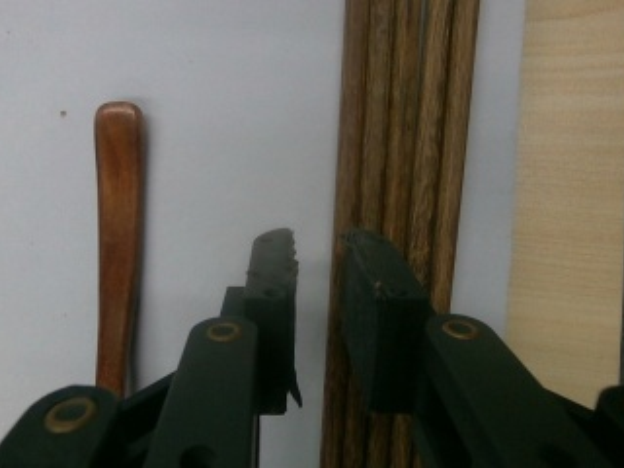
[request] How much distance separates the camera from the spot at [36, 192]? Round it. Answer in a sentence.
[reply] The camera is separated from the spot at [36, 192] by 13 cm.
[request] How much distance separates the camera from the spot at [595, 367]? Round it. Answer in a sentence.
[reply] Measured from the camera, the spot at [595, 367] is 14 cm away.
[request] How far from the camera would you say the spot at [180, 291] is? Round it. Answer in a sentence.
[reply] The camera sees the spot at [180, 291] at a depth of 13 cm.
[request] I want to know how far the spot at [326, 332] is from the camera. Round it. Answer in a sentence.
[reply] In camera coordinates, the spot at [326, 332] has a depth of 13 cm.
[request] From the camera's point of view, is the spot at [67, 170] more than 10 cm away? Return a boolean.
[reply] True
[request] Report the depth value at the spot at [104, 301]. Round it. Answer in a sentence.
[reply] The camera is separated from the spot at [104, 301] by 12 cm.
